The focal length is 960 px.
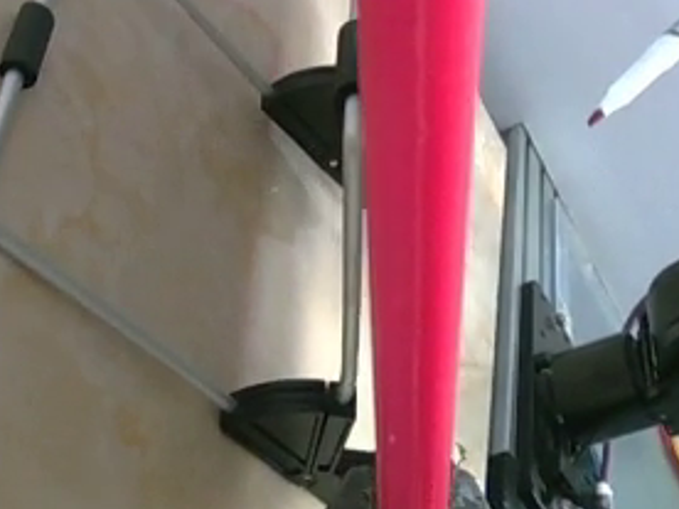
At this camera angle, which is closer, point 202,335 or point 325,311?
point 202,335

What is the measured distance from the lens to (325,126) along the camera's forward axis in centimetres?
41.5

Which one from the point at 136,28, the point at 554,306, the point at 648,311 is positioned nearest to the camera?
the point at 136,28

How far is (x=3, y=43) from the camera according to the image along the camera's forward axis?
0.28m

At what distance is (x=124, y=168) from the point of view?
309mm

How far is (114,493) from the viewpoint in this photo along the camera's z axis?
0.817 feet

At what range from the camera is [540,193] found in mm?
815

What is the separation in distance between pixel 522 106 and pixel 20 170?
62.2 cm

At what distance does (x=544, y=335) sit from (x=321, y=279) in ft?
0.91

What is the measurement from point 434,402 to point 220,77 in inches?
12.78

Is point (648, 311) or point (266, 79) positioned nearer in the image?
point (266, 79)

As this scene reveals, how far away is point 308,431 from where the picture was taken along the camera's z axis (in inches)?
12.19

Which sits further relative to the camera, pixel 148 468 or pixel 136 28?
pixel 136 28

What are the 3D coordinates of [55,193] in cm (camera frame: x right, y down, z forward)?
(-7.8, -1.6, 27.6)

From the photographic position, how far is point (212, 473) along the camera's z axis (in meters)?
0.29

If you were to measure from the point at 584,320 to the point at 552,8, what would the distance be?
250 mm

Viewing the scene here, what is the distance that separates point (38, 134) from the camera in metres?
0.28

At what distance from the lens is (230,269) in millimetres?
342

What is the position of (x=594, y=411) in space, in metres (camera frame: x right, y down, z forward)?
(0.152, 0.093, 0.557)

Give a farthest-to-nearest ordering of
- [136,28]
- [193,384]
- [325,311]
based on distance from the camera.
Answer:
[325,311] → [136,28] → [193,384]

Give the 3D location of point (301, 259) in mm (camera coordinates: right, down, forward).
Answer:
(-15, 3, 391)

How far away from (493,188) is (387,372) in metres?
0.63

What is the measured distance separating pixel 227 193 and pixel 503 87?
0.51 metres
